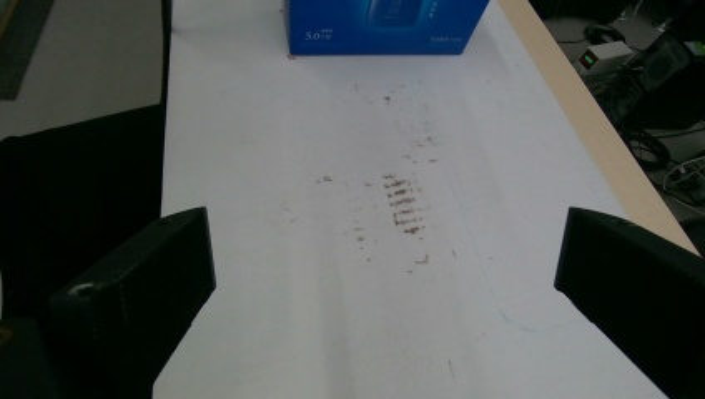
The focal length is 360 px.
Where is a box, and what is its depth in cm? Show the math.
Location: (386, 27)
Edge pixels: (286, 28), (474, 28)
Apparent size = 474 - 286 = 188 px
Real size ~ 24.6 cm
Depth = focal length * real size / apparent size = 360 * 24.6 / 188 = 47.1 cm
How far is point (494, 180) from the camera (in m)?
0.417
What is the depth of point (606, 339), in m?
0.342
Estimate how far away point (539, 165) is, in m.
0.438
